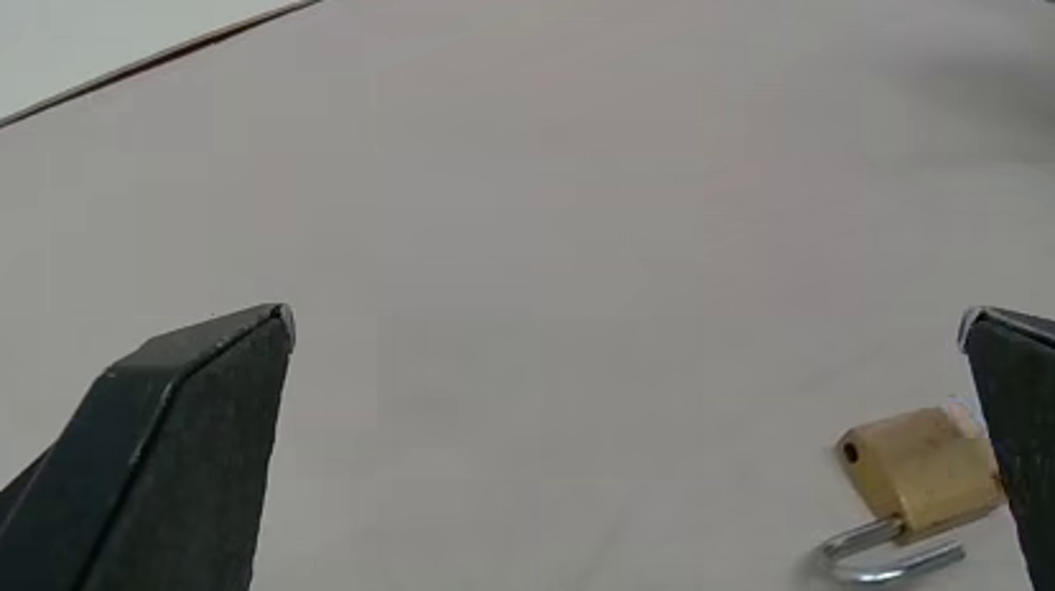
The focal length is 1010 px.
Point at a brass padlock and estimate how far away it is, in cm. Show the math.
Location: (923, 467)
Edges: (880, 420), (919, 576)
Size in the image = √((919 − 880)² + (576 − 420)²) = 161 px
Real size ≈ 3.2 cm
Depth = focal length × real size / size in the image = 1010 × 3.2 / 161 = 20.1 cm
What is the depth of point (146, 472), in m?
0.067
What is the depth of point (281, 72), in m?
0.262
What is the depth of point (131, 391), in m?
0.072
